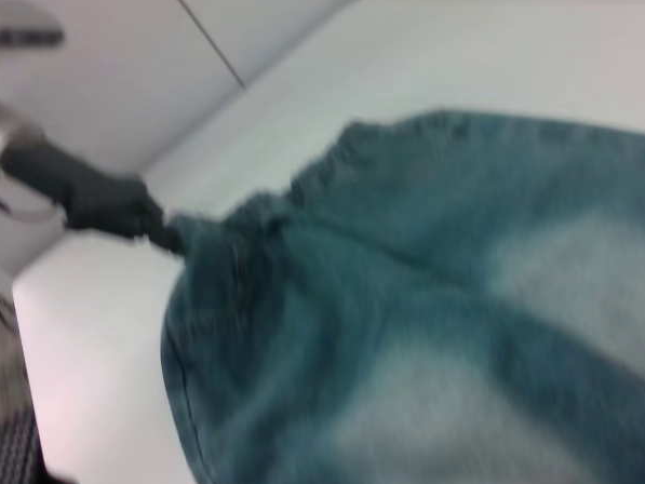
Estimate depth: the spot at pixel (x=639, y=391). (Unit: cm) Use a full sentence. From where the picture was taken, the spot at pixel (x=639, y=391) is about 28.4 cm away.
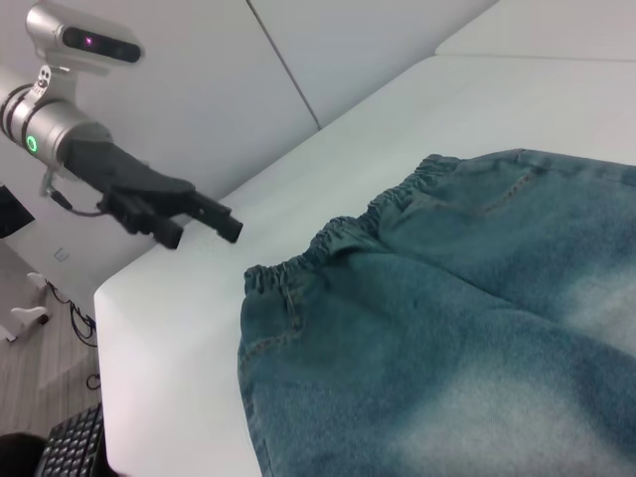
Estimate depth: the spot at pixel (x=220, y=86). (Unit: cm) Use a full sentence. From where the picture was taken, the spot at pixel (x=220, y=86) is about 80.8 cm away.
